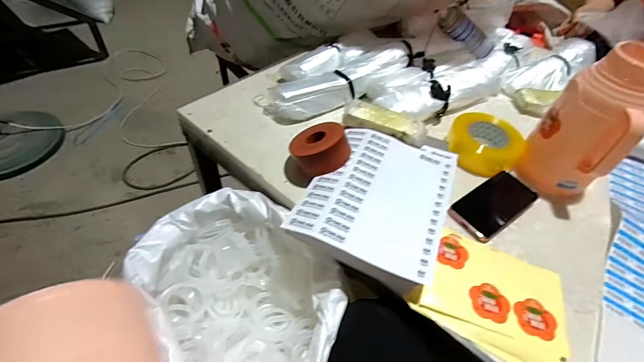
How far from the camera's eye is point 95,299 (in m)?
0.265

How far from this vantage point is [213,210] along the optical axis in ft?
1.844

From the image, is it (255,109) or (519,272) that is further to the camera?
(255,109)

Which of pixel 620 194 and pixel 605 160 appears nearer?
pixel 605 160

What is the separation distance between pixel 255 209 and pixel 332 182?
0.147m

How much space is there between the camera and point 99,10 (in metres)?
2.007

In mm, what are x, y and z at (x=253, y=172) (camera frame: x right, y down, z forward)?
(-121, -16, 594)

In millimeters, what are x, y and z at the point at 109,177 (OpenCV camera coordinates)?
(-772, -12, 1237)

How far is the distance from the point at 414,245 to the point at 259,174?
28.6 centimetres

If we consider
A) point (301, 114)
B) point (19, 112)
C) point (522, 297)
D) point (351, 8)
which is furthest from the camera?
point (19, 112)

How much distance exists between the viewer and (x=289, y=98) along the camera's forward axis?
664 millimetres

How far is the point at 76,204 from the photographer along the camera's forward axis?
1293 mm

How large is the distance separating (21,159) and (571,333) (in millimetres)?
1725

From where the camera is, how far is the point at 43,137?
4.441ft

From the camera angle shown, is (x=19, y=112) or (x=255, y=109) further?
(x=19, y=112)

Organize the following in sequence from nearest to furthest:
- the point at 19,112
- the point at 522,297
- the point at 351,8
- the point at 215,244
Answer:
the point at 522,297
the point at 215,244
the point at 351,8
the point at 19,112

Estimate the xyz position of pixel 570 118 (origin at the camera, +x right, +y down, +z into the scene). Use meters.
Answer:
(0.410, -0.103, 0.537)

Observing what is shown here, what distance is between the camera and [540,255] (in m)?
0.524

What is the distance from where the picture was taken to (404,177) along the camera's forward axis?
21.75 inches

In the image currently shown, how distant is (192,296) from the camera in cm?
54.7

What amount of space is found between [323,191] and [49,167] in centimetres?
132.6

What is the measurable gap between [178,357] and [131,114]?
1.363 meters

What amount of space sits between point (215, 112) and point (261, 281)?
0.350m
